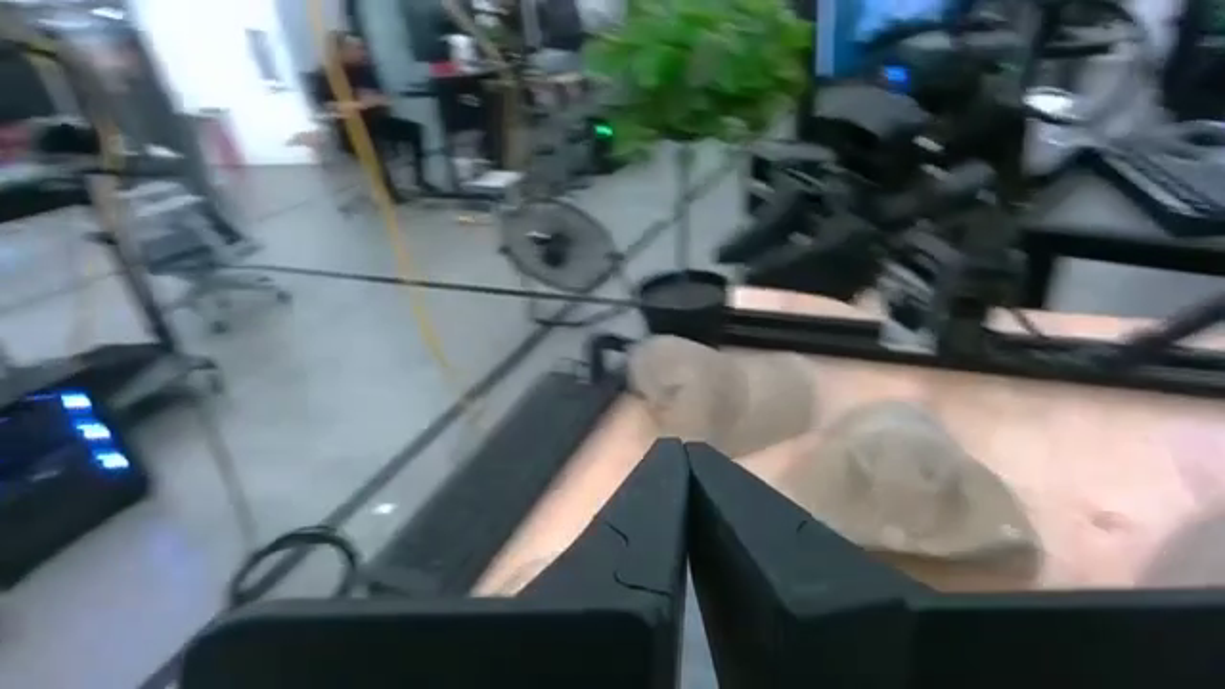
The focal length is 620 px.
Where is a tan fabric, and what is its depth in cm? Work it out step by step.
Pixel: (890, 485)
Endpoints: (830, 427), (974, 558)
Size in the image = sqrt((974 - 830)^2 + (558 - 427)^2) = 195 px
Physical size: about 15.1 cm
Distance = focal length * physical size / size in the image = 620 * 15.1 / 195 = 48.0 cm
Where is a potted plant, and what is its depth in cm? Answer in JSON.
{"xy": [699, 60], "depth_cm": 53.7}
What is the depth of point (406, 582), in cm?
51.5
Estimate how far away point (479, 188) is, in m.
4.901
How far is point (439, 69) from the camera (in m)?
4.585
